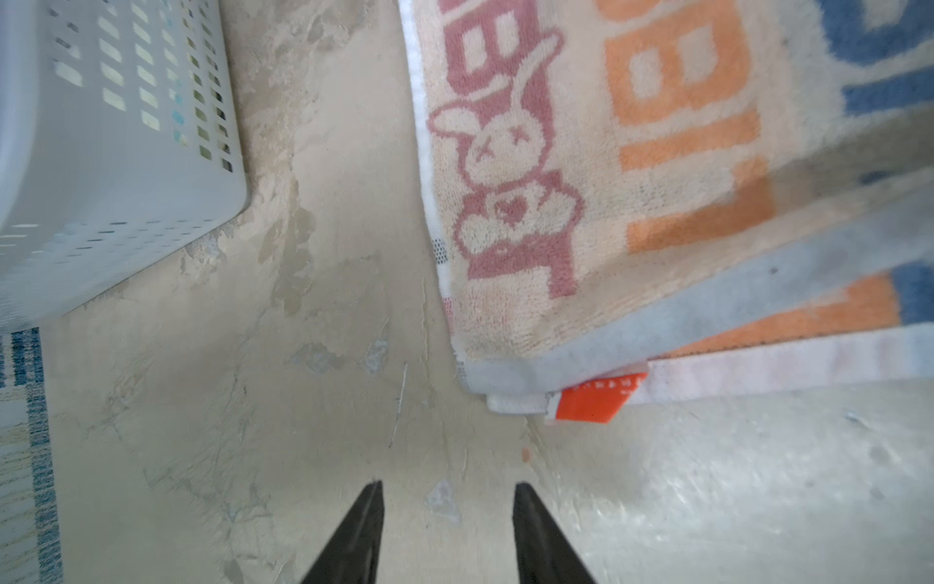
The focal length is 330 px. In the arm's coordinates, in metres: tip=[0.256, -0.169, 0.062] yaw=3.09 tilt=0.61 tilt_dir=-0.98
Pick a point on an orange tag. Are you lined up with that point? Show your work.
Orange tag: pixel (596, 399)
Going straight down, the gripper lands at: (491, 408)
Offset right in the image ≈ 0.041 m
Offset up in the image ≈ 0.015 m
Image right, in the arm's axes = (cos(yaw), sin(yaw)) = (cos(3.09), sin(3.09)) = (-0.999, 0.052)
Image up, in the arm's axes = (-sin(yaw), cos(yaw)) = (-0.052, -0.999)
Move = offset right · image right + offset up · image up = 0.041 · (-0.999, 0.052) + 0.015 · (-0.052, -0.999) = (-0.042, -0.013) m
New position = tip + move = (0.256, -0.169) + (-0.042, -0.013) = (0.214, -0.182) m
Distance to move = √((-0.042)² + (-0.013)²) = 0.044 m
Lined up (within 0.02 m)? 0.044 ≥ 0.02, so no
